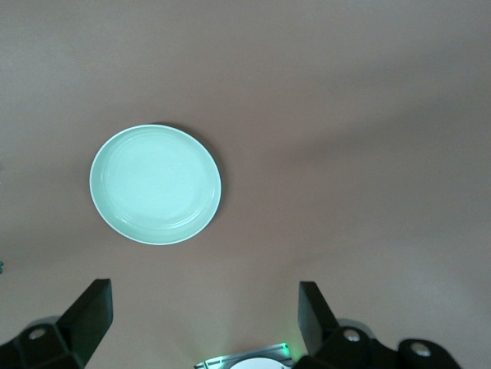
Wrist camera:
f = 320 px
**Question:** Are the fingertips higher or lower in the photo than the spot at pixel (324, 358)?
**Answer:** higher

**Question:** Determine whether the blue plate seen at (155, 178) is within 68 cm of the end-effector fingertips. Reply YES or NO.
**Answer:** YES

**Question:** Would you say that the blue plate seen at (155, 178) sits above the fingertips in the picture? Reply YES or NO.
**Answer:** YES

